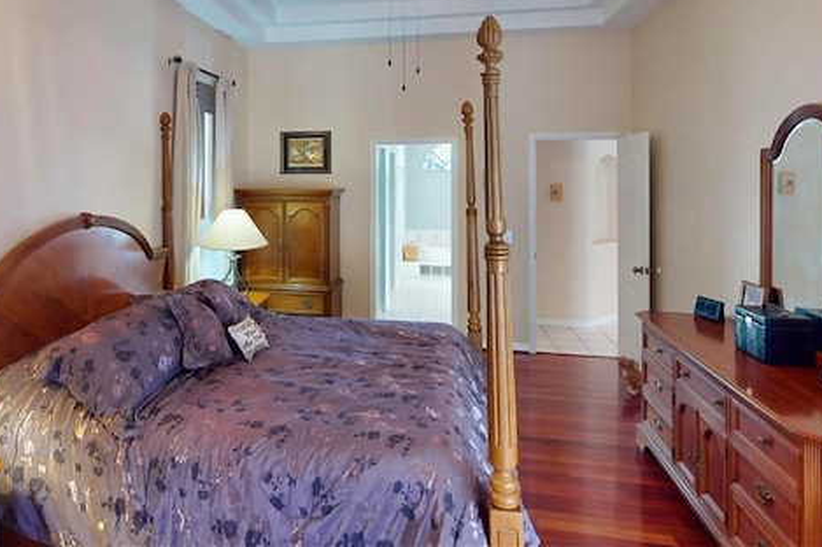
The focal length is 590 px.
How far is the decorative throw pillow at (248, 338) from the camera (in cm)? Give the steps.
Opposite edges: (229, 326), (252, 360)
Actual size ≈ 19.7 cm
Size in pixels = √((252 - 229)² + (360 - 326)²) = 41 px
Distance = focal length · actual size / size in pixels = 590 · 19.7 / 41 = 283.5 cm
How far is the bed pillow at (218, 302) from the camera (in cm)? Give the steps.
Opposite edges: (178, 289), (256, 312)
Actual size ≈ 41.1 cm
Size in pixels = √((256 - 178)² + (312 - 289)²) = 81 px
Distance = focal length · actual size / size in pixels = 590 · 41.1 / 81 = 299.4 cm
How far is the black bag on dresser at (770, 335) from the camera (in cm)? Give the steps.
Opposite edges: (734, 335), (816, 335)
Actual size ≈ 33.2 cm
Size in pixels = 816 - 734 = 82 px
Distance = focal length · actual size / size in pixels = 590 · 33.2 / 82 = 238.9 cm
